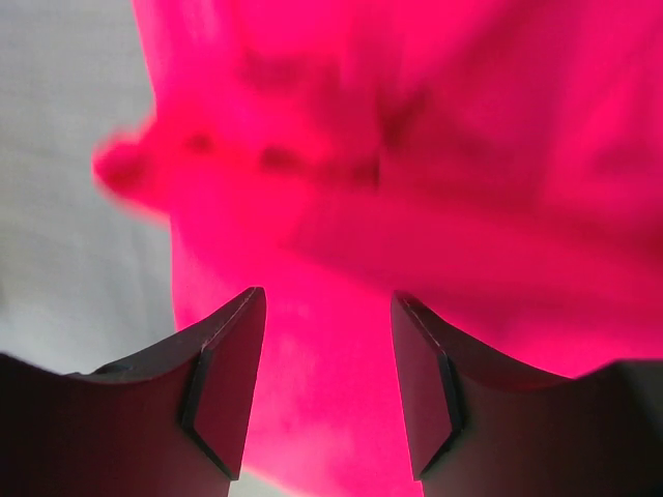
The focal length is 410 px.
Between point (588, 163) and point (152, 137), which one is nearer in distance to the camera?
point (588, 163)

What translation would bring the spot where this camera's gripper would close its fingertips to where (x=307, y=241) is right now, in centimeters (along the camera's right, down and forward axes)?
(-0.8, -2.1, 1.6)

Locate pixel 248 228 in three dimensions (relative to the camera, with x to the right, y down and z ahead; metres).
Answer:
(-0.037, -0.009, 0.176)

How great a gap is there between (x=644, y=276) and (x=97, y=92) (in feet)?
0.811

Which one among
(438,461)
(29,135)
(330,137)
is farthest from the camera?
(29,135)

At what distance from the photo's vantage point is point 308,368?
0.614ft

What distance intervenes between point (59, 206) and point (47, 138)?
46mm

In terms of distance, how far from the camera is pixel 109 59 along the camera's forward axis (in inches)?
7.62

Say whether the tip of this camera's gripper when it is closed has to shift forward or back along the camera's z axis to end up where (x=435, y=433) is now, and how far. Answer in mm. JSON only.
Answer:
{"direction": "back", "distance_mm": 65}

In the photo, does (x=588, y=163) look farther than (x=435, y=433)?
Yes

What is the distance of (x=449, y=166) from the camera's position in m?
0.131

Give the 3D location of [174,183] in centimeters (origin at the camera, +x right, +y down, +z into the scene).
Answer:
(-7.2, -2.9, 18.4)

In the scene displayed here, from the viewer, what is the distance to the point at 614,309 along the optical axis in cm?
12.9

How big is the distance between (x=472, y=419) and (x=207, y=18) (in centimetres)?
16.0

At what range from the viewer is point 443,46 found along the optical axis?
4.71 inches

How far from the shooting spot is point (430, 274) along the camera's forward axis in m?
0.146

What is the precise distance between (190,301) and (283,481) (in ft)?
0.369

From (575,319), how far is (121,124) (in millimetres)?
222

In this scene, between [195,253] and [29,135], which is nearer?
[195,253]

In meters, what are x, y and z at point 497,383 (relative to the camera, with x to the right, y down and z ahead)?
(0.025, 0.020, 0.060)

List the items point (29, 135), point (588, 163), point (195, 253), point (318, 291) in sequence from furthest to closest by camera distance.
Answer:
point (29, 135) → point (195, 253) → point (318, 291) → point (588, 163)

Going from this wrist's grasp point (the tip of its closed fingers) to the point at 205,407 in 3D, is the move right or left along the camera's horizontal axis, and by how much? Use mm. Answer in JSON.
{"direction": "left", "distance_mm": 23}

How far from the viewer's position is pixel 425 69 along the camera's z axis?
0.408 ft

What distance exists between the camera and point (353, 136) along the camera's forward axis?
14.1 cm

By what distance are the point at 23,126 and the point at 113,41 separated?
0.107 meters

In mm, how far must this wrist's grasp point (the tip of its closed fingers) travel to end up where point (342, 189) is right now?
40

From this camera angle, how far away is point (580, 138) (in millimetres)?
114
